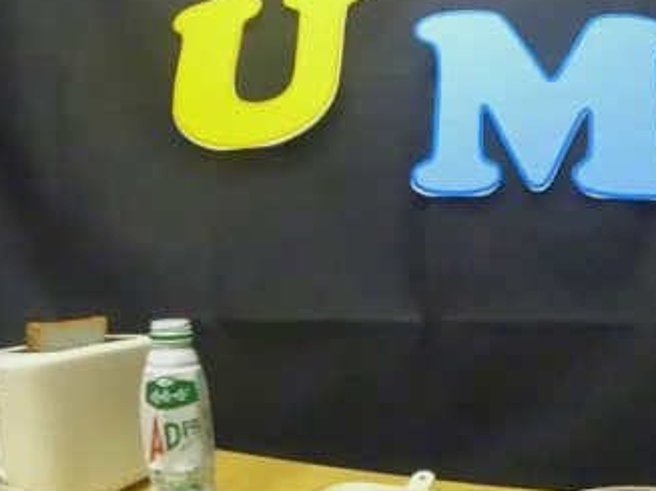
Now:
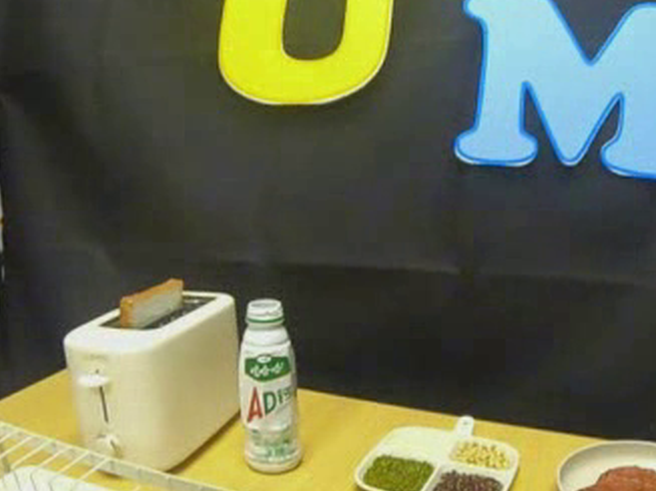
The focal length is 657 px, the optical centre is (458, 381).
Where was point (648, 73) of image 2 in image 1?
[615, 85]
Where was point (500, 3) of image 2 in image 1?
[452, 26]
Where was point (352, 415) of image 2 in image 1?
[293, 476]
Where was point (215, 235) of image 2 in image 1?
[168, 293]
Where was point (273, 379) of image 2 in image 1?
[177, 408]
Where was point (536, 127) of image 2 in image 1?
[499, 152]
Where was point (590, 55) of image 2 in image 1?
[551, 71]
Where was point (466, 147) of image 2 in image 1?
[424, 179]
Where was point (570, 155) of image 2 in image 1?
[538, 180]
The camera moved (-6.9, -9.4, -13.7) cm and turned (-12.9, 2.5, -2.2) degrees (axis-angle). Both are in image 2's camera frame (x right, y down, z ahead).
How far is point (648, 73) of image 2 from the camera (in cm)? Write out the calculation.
Same point in image 1: (615, 85)
Lens distortion: too large to triangulate
Estimated depth ≈ 75.2 cm
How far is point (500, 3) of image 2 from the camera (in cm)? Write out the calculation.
Same point in image 1: (452, 26)
Lens distortion: too large to triangulate
Estimated depth ≈ 73.5 cm
